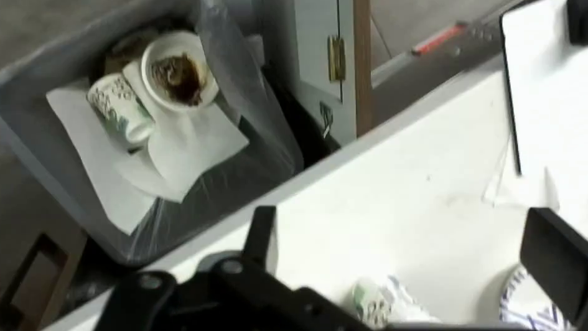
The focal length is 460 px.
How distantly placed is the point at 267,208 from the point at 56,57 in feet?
2.319

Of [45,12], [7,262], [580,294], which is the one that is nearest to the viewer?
[580,294]

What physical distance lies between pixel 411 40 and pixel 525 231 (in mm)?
1265

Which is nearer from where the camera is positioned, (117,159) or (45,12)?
(117,159)

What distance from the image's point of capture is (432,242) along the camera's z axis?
1.848 ft

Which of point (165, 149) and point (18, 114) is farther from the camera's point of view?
point (165, 149)

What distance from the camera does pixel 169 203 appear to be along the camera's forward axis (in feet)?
2.882

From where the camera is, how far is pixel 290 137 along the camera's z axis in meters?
0.840

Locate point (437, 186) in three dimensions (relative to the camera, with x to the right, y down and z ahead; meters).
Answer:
(0.171, 0.026, 0.537)

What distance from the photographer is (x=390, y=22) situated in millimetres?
1307

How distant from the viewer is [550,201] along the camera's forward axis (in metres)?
0.581

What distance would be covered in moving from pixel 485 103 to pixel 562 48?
103 mm

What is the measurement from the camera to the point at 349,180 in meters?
0.508

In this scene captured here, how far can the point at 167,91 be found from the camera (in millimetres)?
949

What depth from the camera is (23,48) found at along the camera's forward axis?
117.6 cm

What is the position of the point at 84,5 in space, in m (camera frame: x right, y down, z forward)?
(-0.517, -0.395, 1.174)

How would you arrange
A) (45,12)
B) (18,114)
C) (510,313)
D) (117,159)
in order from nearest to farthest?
1. (510,313)
2. (18,114)
3. (117,159)
4. (45,12)

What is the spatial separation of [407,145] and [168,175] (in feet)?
1.746

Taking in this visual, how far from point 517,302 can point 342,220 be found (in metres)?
0.317

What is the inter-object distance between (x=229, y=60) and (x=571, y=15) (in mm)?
520

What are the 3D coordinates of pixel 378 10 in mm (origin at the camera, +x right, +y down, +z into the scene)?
(239, -435, 1295)

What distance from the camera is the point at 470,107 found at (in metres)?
0.510
